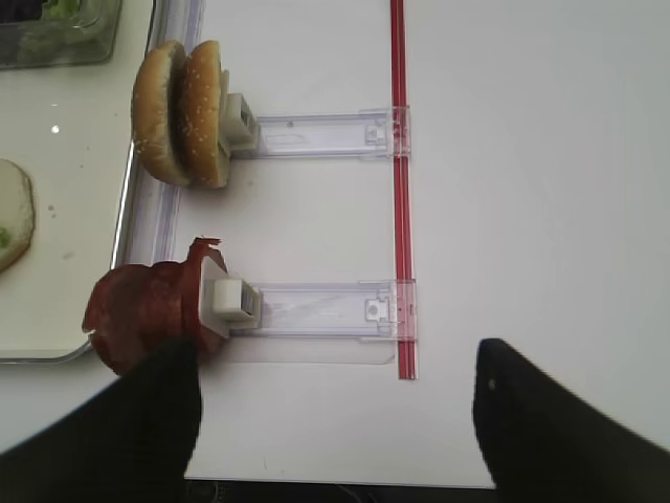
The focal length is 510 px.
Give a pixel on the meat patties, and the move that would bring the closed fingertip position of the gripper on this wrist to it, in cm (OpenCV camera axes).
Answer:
(140,314), offset (-10.7, 1.0, 16.0)

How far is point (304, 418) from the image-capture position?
30.5cm

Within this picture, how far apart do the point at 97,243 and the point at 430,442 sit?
0.254 m

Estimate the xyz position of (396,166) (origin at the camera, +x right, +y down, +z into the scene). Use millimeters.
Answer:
(41, -49, 358)

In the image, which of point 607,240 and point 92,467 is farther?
point 607,240

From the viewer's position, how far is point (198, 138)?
0.297m

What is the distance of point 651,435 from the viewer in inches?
11.32

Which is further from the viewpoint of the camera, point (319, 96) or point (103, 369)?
point (319, 96)

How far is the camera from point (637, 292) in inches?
12.40

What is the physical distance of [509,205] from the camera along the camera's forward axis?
341mm

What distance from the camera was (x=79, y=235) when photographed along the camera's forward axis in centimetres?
35.8

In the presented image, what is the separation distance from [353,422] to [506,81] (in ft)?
0.851

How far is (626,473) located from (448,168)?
0.982 ft

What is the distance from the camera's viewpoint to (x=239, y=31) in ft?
1.341

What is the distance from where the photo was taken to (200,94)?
0.969 ft

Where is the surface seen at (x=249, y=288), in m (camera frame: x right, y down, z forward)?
(-0.053, 0.032, 0.308)

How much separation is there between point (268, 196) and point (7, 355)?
19.5 centimetres
